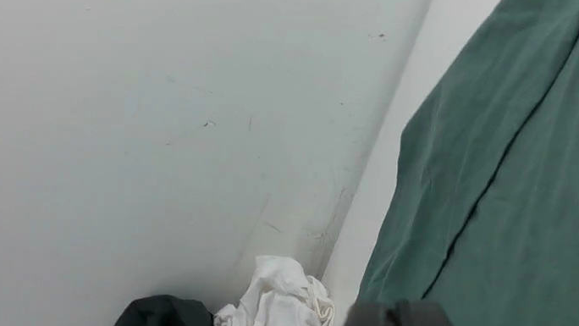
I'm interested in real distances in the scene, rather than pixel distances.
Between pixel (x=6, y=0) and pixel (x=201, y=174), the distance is 260mm.
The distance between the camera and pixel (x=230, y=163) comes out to 867mm.
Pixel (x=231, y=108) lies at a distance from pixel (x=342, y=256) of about 214mm.
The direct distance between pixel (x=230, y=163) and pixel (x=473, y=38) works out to 382mm.
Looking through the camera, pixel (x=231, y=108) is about 831mm away.
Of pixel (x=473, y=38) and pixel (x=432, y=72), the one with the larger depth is pixel (x=432, y=72).
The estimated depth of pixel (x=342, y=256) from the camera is 887mm.
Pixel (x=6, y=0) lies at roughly 764mm from the camera.
